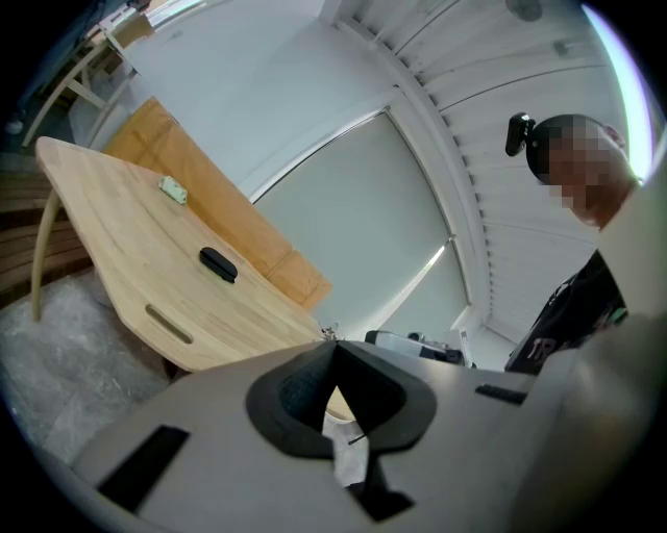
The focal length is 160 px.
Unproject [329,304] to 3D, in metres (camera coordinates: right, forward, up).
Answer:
(-0.037, 1.393, -0.357)

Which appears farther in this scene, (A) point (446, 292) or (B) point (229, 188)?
(A) point (446, 292)

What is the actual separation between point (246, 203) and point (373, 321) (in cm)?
159.0

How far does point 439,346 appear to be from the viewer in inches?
6.25

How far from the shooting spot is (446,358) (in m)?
0.150

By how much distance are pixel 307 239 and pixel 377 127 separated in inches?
49.96

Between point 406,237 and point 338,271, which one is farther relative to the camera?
point 406,237

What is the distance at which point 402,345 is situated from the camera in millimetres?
138

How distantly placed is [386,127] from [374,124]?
137mm

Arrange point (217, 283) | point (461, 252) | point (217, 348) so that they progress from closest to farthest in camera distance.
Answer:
point (217, 348) < point (217, 283) < point (461, 252)

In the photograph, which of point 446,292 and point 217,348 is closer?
point 217,348

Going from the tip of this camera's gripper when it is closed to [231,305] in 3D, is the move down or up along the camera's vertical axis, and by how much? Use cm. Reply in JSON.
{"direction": "down", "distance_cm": 7.7}

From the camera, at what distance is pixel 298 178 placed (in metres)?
1.062

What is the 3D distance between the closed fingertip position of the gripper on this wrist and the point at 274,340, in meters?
0.487

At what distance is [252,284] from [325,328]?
949mm

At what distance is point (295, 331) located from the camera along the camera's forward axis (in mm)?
682

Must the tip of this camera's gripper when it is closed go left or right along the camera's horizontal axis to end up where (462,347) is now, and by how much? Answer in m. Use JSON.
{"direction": "right", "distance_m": 0.161}

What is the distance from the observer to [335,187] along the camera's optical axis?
3.848 ft

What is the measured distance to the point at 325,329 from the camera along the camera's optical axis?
4.690ft

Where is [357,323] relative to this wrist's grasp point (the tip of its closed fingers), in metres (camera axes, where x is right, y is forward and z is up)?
(0.242, 1.455, -0.553)

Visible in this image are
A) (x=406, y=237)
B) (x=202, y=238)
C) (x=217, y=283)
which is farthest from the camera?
(x=406, y=237)

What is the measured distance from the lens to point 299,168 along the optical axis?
104.5 centimetres

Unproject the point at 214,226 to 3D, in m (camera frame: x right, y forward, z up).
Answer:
(-0.681, 0.753, 0.222)

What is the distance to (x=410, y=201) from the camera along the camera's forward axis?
1465 mm

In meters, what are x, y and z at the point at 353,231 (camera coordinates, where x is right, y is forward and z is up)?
(0.170, 1.315, 0.288)

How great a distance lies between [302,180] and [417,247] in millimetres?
1363

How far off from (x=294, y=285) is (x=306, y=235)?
15.59 inches
